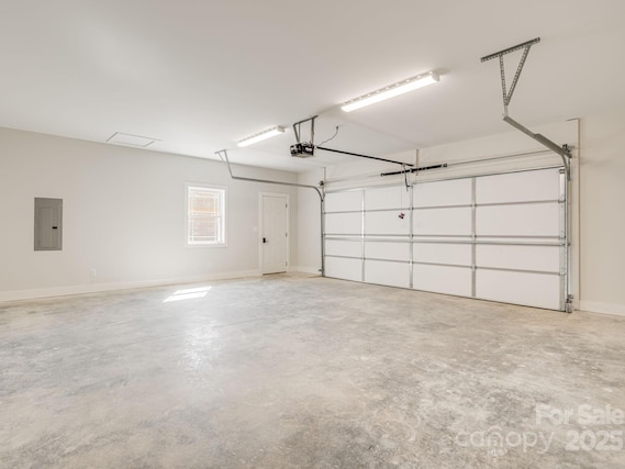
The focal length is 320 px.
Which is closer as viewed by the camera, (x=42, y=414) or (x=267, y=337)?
(x=42, y=414)

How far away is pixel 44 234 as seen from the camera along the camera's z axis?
556 centimetres

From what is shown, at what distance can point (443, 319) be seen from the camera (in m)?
4.55

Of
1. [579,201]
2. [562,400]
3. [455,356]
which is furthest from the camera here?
[579,201]

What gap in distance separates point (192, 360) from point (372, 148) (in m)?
5.44

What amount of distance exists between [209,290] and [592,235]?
21.6ft

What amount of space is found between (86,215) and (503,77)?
6.97 metres

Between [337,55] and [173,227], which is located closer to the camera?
[337,55]

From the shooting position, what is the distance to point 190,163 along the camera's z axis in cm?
748

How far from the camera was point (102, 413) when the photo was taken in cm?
203

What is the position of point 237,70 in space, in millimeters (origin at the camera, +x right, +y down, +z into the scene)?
(-822, -1784, 3470)

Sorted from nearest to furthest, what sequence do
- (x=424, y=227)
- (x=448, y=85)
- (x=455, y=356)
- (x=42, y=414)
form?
(x=42, y=414)
(x=455, y=356)
(x=448, y=85)
(x=424, y=227)

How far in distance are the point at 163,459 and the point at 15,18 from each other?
3.50 m

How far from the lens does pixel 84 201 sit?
5992 millimetres

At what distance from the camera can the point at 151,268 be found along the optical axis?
269 inches

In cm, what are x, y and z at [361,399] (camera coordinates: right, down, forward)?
(34, 116, 229)

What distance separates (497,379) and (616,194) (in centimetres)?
407

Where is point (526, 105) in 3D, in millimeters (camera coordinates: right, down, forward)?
(2968, -1789, 4626)

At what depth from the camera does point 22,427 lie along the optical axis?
6.11ft

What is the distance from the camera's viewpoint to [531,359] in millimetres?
3114

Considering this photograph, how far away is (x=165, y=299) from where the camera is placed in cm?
555

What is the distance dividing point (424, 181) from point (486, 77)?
3221 millimetres

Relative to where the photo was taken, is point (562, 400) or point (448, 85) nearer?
point (562, 400)
